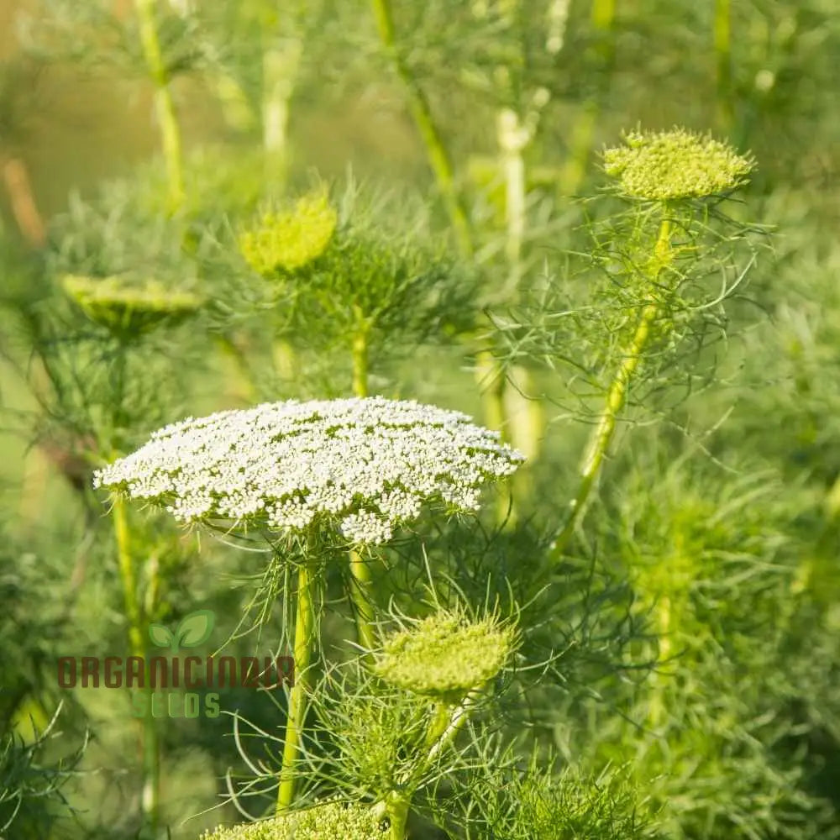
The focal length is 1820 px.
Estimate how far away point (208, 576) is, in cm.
81.0
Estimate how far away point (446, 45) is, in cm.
80.3
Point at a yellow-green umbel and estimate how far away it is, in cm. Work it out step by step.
Location: (675, 165)
Opposite edges: (605, 164), (753, 167)
Apparent size = √((753 − 605)² + (167 − 164)²) = 148 px
Real size ≈ 4.6 cm
Distance from the camera = focal length × real size / apparent size = 1820 × 4.6 / 148 = 56.6 cm
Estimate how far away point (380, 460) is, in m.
0.521
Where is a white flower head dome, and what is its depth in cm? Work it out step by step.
Location: (316, 467)
Opposite edges: (94, 474), (521, 457)
Apparent size = √((521 − 94)² + (474 − 457)²) = 427 px
Real size ≈ 12.4 cm
Distance from the camera = focal length × real size / apparent size = 1820 × 12.4 / 427 = 52.9 cm
